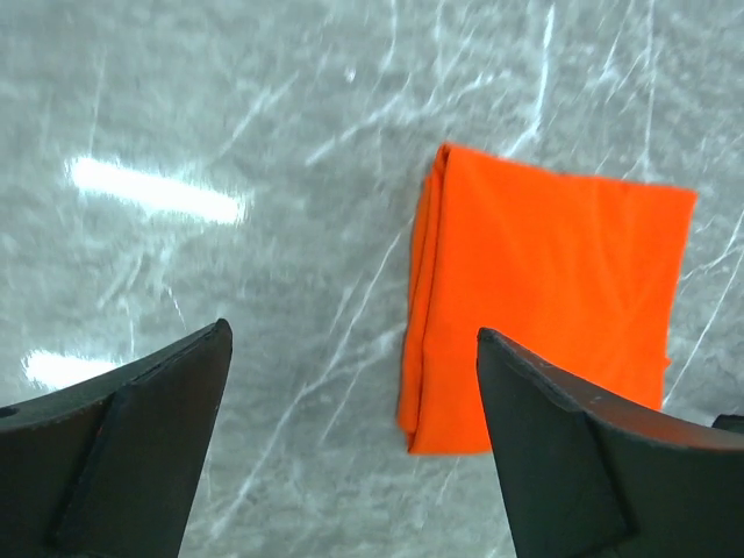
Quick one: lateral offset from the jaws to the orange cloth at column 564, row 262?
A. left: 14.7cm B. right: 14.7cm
B
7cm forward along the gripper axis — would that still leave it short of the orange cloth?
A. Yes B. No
A
